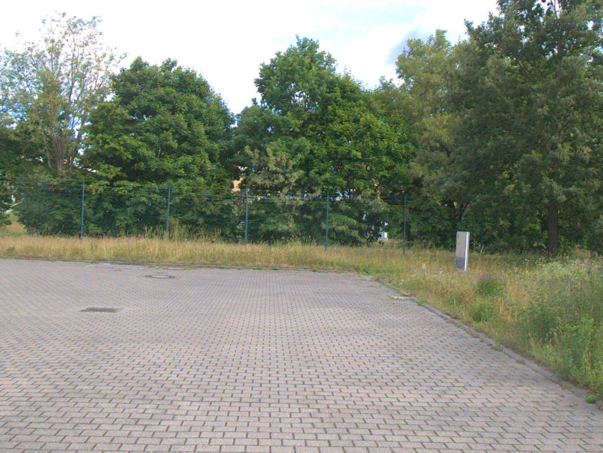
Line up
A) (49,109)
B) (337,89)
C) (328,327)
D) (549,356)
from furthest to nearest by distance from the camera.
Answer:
(337,89), (49,109), (328,327), (549,356)

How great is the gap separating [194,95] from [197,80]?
1.23m

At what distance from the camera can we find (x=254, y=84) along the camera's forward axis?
4348cm

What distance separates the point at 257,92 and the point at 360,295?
2912cm

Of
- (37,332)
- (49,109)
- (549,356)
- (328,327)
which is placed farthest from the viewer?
(49,109)

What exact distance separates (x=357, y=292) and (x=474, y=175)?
11479 mm

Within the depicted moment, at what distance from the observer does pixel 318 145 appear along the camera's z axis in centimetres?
4106

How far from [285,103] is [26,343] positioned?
3342 centimetres

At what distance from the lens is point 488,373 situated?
25.4 ft

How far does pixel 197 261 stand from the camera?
22882mm

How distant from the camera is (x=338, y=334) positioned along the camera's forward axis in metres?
10.4

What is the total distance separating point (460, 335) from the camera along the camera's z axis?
10.4m

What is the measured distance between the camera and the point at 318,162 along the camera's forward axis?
39947 mm

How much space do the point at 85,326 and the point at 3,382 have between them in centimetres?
413

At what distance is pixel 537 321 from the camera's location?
29.0 feet

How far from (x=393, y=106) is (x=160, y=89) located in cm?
1288

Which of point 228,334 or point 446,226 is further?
point 446,226

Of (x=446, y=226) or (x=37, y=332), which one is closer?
(x=37, y=332)

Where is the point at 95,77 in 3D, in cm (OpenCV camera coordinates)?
(-1088, -745, 3974)

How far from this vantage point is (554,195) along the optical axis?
931 inches

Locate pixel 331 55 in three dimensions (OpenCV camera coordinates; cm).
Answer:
(174, -958, 4402)

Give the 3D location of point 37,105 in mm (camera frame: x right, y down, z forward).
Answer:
(-13272, -5789, 38119)

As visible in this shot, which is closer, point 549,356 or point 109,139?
point 549,356
